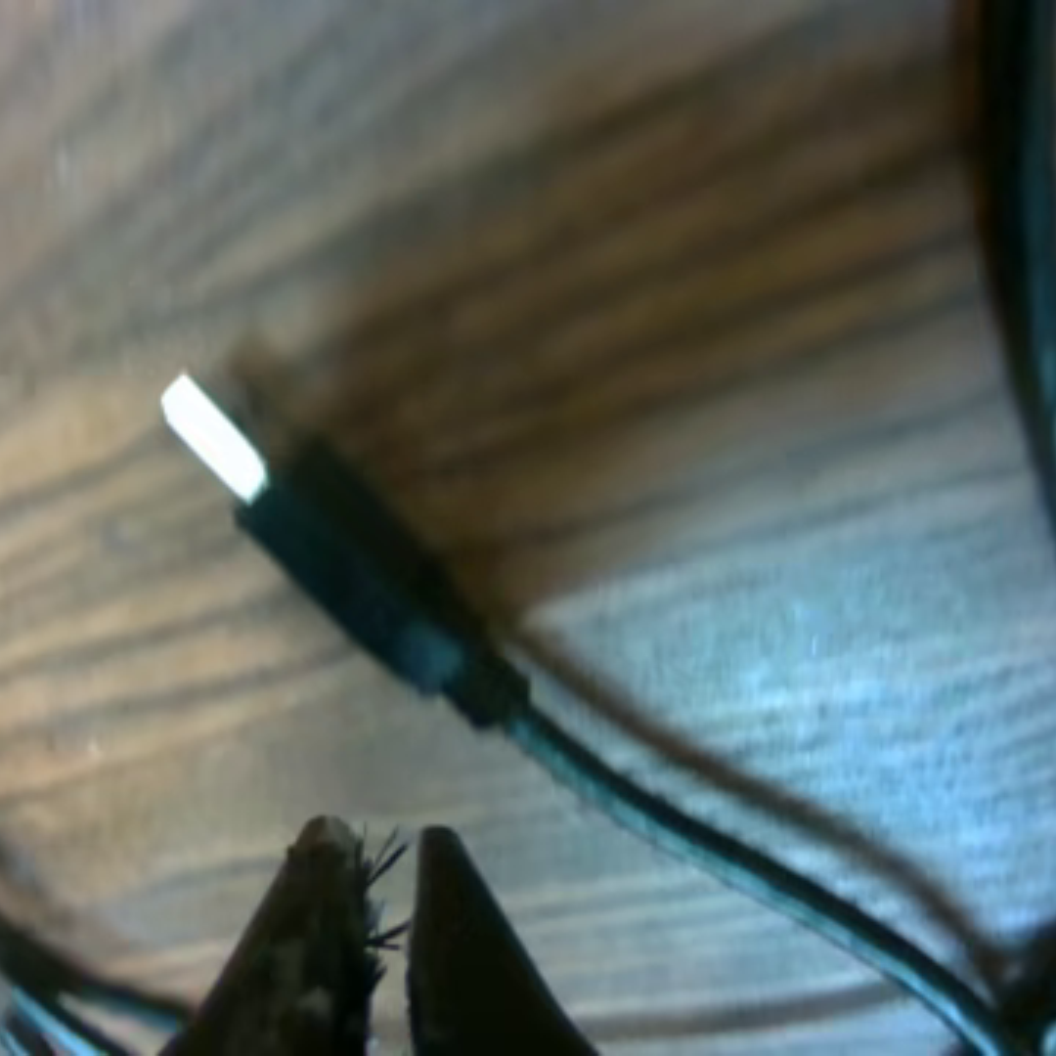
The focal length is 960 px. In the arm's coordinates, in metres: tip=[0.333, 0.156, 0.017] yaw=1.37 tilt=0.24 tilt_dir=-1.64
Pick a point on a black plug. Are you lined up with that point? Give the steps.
Black plug: at (350, 573)
Where the gripper would land: (450, 720)
Gap right in the picture ≈ -0.011 m
Gap up in the picture ≈ 0.022 m
Picture right, in the arm's axes = (cos(yaw), sin(yaw)) = (cos(1.37), sin(1.37)) = (0.199, 0.980)
Picture up, in the arm's axes = (-sin(yaw), cos(yaw)) = (-0.980, 0.199)
Move = gap right × picture right + gap up × picture up = -0.011 × (0.199, 0.980) + 0.022 × (-0.980, 0.199) = (-0.024, -0.006) m
Goal = tip + move = (0.333, 0.156) + (-0.024, -0.006) = (0.309, 0.150) m
Length of the move = √((-0.024)² + (-0.006)²) = 0.025 m
Lined up (within 0.02 m)? 0.025 ≥ 0.02, so no
